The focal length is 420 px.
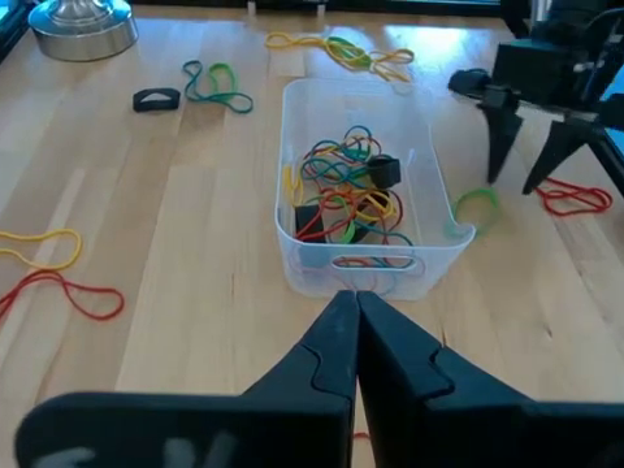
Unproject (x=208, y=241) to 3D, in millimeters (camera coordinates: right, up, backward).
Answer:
(-91, -6, -369)

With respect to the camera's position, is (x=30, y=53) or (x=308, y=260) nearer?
(x=308, y=260)

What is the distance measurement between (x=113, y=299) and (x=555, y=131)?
1.318ft

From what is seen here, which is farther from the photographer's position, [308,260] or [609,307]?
[609,307]

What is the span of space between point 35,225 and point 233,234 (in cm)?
17.6

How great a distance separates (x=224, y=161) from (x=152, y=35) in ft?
0.959

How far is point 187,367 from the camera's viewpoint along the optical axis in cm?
29.7

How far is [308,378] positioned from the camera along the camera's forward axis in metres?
0.062

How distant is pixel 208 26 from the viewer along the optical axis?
2.030ft

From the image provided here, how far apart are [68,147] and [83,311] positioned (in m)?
0.205

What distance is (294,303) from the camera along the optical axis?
335 millimetres

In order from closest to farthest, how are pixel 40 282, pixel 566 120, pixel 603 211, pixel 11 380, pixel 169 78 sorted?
pixel 11 380
pixel 40 282
pixel 566 120
pixel 603 211
pixel 169 78

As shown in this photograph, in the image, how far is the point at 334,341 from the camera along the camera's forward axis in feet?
0.248

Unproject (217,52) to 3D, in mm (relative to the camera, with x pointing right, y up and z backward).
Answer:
(-129, 247, -572)

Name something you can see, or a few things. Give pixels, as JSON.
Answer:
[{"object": "small clear plastic bin", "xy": [355, 182]}]

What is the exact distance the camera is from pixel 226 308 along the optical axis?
0.328 meters

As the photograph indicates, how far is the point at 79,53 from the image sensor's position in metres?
0.533

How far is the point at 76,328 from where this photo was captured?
31.0cm
